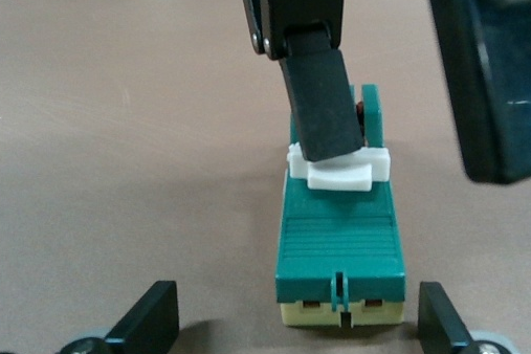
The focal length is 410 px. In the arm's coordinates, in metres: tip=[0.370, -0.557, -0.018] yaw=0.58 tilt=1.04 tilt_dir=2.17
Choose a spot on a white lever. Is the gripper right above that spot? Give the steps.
White lever: at (336, 172)
Spot straight below the gripper: (297, 305)
Offset right in the image ≈ 0.018 m
Offset up in the image ≈ 0.022 m
Image right, in the arm's axes = (cos(yaw), sin(yaw)) = (cos(0.58), sin(0.58)) = (0.836, 0.548)
Image up, in the arm's axes = (-sin(yaw), cos(yaw)) = (-0.548, 0.836)
Move = offset right × image right + offset up × image up = 0.018 × (0.836, 0.548) + 0.022 × (-0.548, 0.836) = (0.003, 0.028) m
New position = tip + move = (0.370, -0.557) + (0.003, 0.028) = (0.373, -0.529) m
Distance to move = √(0.003² + 0.028²) = 0.028 m
Lined up (within 0.02 m)? 0.028 ≥ 0.02, so no
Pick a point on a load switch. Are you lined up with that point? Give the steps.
Load switch: at (341, 236)
Spot straight below the gripper: (297, 305)
Offset right in the image ≈ 0.019 m
Offset up in the image ≈ 0.003 m
Image right, in the arm's axes = (cos(yaw), sin(yaw)) = (cos(0.58), sin(0.58)) = (0.836, 0.548)
Image up, in the arm's axes = (-sin(yaw), cos(yaw)) = (-0.548, 0.836)
Move = offset right × image right + offset up × image up = 0.019 × (0.836, 0.548) + 0.003 × (-0.548, 0.836) = (0.014, 0.013) m
New position = tip + move = (0.370, -0.557) + (0.014, 0.013) = (0.384, -0.544) m
Distance to move = √(0.014² + 0.013²) = 0.019 m
Lined up (within 0.02 m)? 0.019 < 0.02, so yes
